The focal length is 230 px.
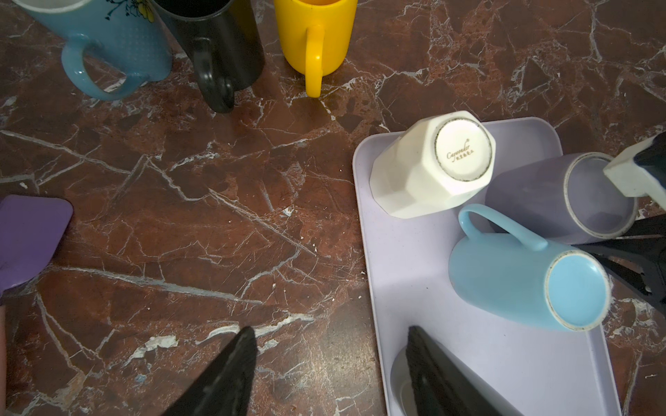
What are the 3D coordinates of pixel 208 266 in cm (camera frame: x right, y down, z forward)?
(-13.6, 6.2, 25.8)

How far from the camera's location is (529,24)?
32.6 cm

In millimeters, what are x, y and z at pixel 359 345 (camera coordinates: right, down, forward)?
(32, 146, 264)

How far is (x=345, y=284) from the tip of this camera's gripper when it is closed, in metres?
0.178

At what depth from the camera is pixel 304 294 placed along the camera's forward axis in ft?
0.865

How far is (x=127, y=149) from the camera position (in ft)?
0.862

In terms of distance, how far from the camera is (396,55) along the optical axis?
304 millimetres

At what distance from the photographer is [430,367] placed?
7.2 centimetres

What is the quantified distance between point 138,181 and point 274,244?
0.165m

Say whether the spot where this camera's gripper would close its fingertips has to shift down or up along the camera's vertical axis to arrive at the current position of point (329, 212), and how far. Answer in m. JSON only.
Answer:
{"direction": "up", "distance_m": 0.045}

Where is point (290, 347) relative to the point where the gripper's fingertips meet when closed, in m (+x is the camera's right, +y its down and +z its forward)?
(-0.044, 0.093, 0.163)

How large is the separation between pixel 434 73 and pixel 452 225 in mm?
187

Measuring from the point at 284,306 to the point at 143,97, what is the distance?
278mm

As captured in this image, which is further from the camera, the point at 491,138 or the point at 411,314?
the point at 411,314

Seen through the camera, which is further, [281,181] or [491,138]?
[281,181]

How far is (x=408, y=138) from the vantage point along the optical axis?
0.191 m

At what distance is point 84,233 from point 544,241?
44.6 centimetres

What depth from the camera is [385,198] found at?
9.75 inches

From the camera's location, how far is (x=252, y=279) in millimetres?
261

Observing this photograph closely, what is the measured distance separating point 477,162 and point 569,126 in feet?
0.863

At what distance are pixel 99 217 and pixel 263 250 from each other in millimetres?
178

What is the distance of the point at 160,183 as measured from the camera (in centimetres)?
26.2

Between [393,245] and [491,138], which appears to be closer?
[491,138]

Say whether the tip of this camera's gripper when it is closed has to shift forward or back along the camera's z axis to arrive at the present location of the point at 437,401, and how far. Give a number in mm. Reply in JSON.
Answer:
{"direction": "back", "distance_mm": 25}

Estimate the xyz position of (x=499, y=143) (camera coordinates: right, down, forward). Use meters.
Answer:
(0.215, -0.077, 0.300)
